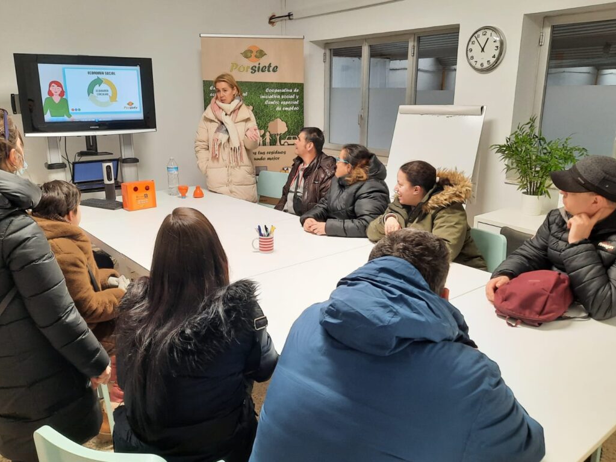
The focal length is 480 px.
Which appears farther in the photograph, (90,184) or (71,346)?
(90,184)

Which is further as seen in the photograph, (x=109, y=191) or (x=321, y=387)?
(x=109, y=191)

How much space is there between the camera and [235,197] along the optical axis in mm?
4256

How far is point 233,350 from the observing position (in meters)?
1.20

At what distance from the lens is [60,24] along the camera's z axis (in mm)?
4367

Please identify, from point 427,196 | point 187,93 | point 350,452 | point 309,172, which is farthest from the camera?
point 187,93

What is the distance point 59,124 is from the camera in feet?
13.1

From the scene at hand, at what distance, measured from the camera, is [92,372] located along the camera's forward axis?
4.95ft

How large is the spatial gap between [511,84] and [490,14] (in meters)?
0.60

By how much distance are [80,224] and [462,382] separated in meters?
2.72

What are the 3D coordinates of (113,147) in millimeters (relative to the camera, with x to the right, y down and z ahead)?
(-2006, -857, 4888)

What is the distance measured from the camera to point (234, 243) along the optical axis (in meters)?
2.63

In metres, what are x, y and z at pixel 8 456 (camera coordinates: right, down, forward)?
(-0.96, 0.72, 1.51)

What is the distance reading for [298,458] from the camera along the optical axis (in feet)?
3.26

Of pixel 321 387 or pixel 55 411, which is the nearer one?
pixel 321 387

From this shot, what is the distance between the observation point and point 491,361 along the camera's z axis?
1.05 meters

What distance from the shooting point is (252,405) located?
145 centimetres

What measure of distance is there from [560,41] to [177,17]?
12.1 ft

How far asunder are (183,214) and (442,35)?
4096mm

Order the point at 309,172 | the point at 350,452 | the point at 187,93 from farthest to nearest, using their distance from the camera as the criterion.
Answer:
the point at 187,93, the point at 309,172, the point at 350,452

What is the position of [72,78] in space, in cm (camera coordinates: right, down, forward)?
(-200, -129, 402)

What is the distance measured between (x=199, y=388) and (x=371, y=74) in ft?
15.6

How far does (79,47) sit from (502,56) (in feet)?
12.4
